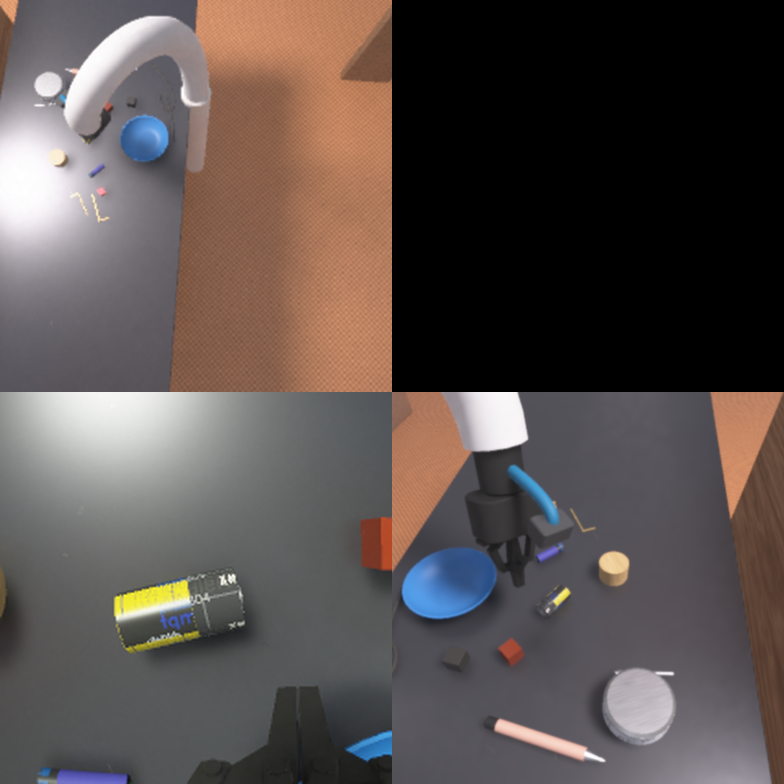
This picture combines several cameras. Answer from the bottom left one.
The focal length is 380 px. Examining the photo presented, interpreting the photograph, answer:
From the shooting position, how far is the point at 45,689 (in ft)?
0.59

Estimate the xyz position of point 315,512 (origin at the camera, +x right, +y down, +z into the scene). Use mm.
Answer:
(53, -35, 166)

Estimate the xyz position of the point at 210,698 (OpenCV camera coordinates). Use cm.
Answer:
(0.6, 5.3, 17.8)

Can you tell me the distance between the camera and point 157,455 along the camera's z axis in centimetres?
16.6

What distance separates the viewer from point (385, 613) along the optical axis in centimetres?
17.0

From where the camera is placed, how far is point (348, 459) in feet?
0.53

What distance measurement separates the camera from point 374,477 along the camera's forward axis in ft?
0.54

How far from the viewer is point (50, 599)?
175 mm

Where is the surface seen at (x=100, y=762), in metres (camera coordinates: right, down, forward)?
(-0.054, 0.089, 0.184)

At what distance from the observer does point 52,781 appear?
0.565 feet

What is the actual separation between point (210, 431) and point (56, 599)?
0.339 ft

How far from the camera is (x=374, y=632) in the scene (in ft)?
0.56

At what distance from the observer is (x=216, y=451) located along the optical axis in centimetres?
16.5
